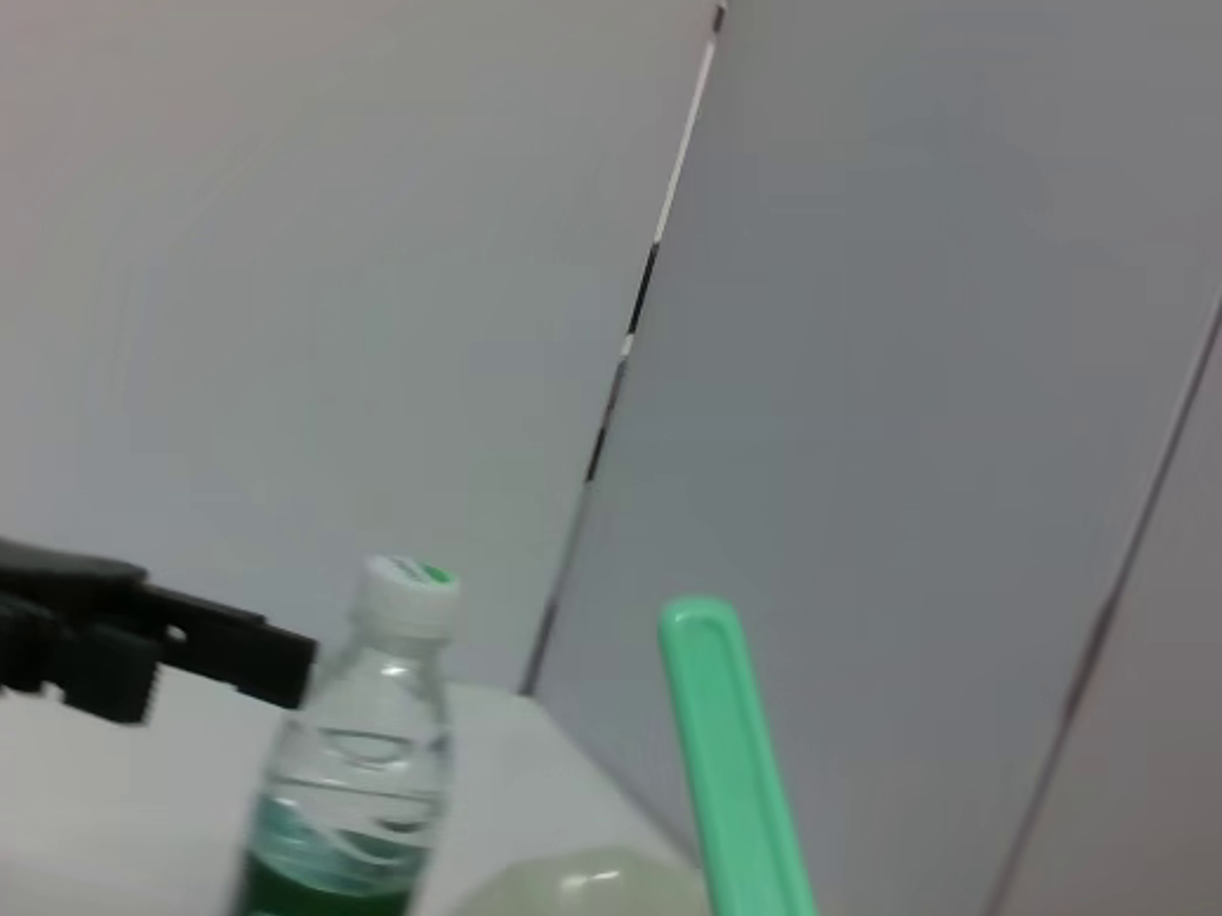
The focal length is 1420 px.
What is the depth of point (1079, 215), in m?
0.584
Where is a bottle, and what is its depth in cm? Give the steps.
Location: (352, 801)
Endpoints: (255, 808), (427, 858)
Size in pixels = sqrt((427 - 255)^2 + (858 - 808)^2) = 179 px
True size ≈ 5.6 cm
Depth = focal length * true size / size in pixels = 1420 * 5.6 / 179 = 44.4 cm
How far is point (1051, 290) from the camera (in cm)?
59.2
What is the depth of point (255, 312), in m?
0.814
